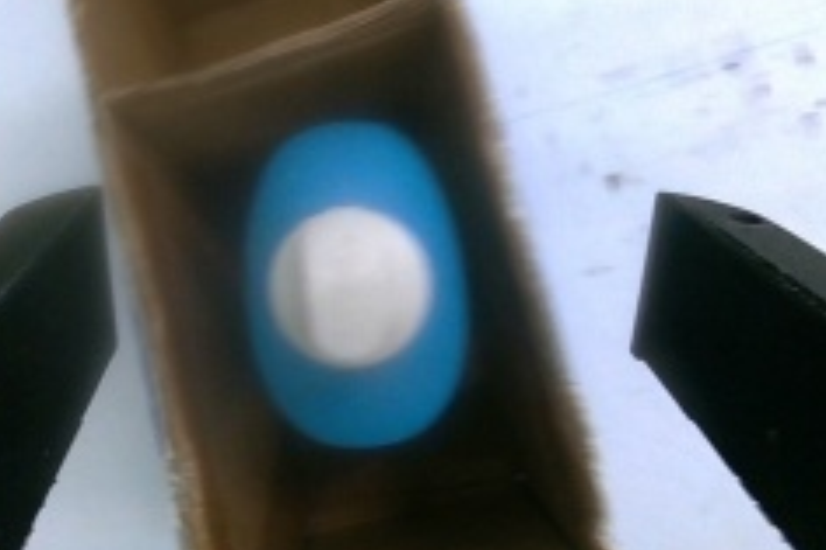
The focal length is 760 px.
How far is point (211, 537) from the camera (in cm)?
18.3
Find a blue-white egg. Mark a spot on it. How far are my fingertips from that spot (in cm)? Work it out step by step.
Where the fingertips would meet: pixel (366, 261), depth ≈ 11.4 cm
Blue-white egg: pixel (355, 275), depth ≈ 15.1 cm
Ahead = object depth - fingertip depth = 15.1 - 11.4 = 3.7 cm
Right of the fingertips ≈ 0.1 cm
Down from the fingertips ≈ 0.5 cm
Distance = √(ahead² + right² + down²) = √(3.7² + 0.1² + 0.5²) = 3.7 cm
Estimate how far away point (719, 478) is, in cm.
31.5
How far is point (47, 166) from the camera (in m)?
0.384
